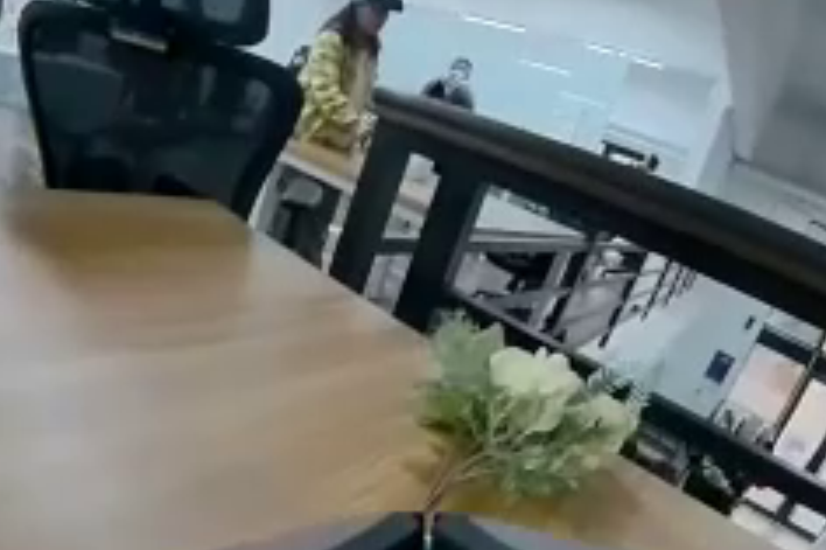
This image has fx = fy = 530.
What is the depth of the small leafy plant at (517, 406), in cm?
43.5
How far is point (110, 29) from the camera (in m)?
0.71
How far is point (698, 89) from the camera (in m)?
4.78
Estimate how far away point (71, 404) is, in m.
0.30
